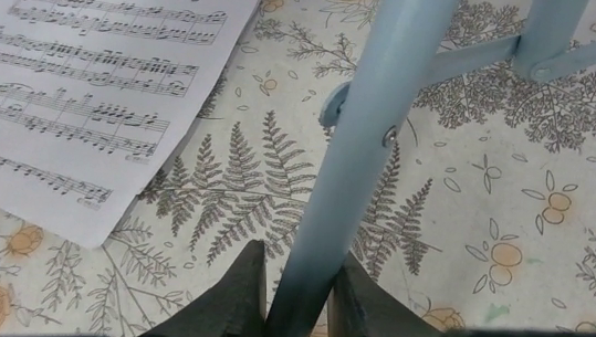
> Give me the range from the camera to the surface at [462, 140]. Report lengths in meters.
About 0.242 m.
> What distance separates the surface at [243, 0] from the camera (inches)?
About 12.3 in.
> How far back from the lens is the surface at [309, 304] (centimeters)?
About 11.9 cm.
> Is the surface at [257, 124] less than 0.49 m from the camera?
Yes.
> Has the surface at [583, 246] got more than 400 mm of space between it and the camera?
No.
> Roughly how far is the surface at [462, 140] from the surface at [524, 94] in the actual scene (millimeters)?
About 43 mm.
